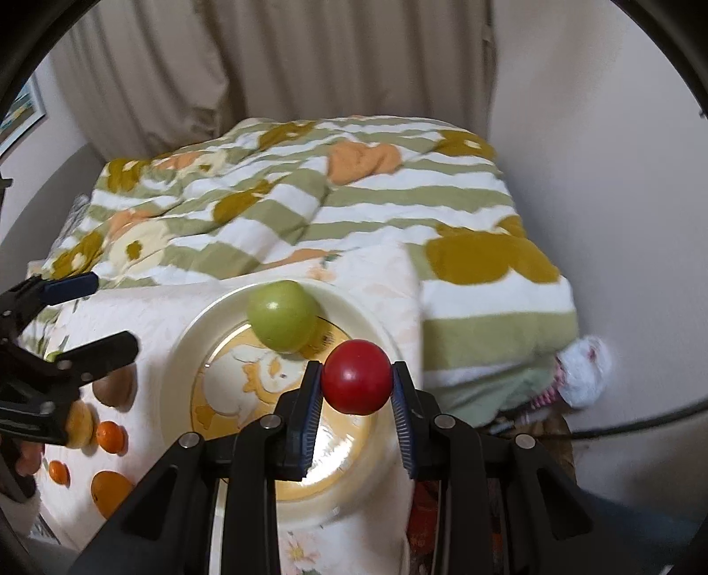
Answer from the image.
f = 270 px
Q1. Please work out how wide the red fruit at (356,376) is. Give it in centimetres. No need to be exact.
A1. The breadth of the red fruit at (356,376) is about 3 cm.

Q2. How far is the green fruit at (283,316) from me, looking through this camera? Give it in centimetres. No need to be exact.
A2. Looking through the camera, the green fruit at (283,316) is about 19 cm away.

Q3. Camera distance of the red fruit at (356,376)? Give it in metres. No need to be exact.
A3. The red fruit at (356,376) sits 0.11 m from the camera.

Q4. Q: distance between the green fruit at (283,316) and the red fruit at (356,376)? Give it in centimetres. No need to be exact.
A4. Measured point to point, the green fruit at (283,316) and the red fruit at (356,376) are 10 cm apart.

